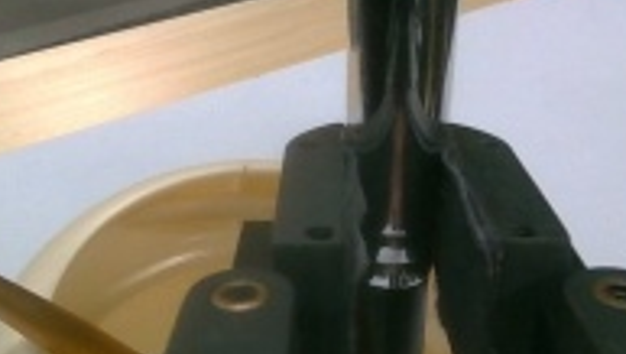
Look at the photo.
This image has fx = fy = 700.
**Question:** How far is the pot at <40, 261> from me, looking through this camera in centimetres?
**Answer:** about 13.1 centimetres

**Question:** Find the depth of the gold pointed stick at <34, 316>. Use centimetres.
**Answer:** about 9.2 centimetres

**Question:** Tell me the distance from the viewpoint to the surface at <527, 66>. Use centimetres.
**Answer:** about 39.3 centimetres

